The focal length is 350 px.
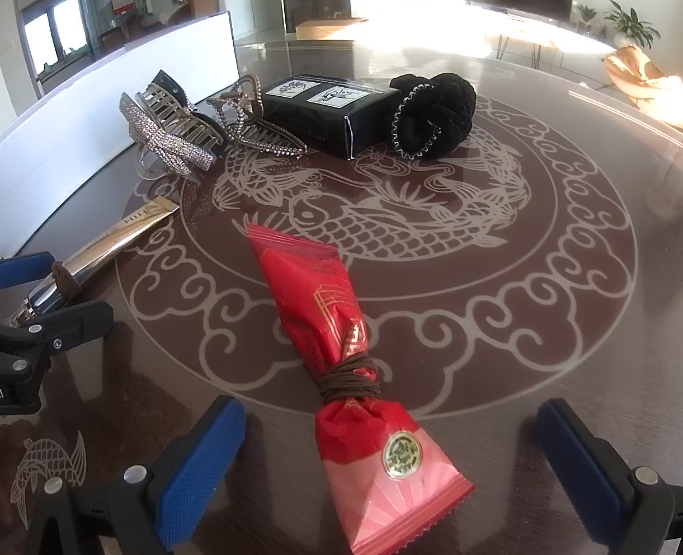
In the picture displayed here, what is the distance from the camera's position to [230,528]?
87 mm

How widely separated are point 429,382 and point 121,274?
175 millimetres

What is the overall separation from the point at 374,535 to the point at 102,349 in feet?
0.493

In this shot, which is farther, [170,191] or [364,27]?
[364,27]

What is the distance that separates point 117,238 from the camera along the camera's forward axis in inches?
6.95

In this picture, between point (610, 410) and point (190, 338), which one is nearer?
point (610, 410)

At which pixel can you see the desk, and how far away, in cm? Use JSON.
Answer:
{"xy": [662, 264], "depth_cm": 13.3}

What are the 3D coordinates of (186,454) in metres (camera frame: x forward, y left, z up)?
(0.074, 0.042, -0.044)

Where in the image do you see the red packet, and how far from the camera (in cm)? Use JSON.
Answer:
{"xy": [349, 365], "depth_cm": 10.0}

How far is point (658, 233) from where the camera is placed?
149 mm

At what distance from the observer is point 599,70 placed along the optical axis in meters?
1.631

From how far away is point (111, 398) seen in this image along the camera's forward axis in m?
0.122

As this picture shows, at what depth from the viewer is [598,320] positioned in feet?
0.390

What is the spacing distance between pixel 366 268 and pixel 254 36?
4.700 meters

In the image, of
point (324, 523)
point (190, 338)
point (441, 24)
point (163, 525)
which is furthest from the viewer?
point (441, 24)

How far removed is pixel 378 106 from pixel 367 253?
0.108 m

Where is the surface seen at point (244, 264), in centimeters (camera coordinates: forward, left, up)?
(16.1, 4.7, 0.7)

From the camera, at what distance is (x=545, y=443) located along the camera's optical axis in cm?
8.6

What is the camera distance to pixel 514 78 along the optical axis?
1.078ft
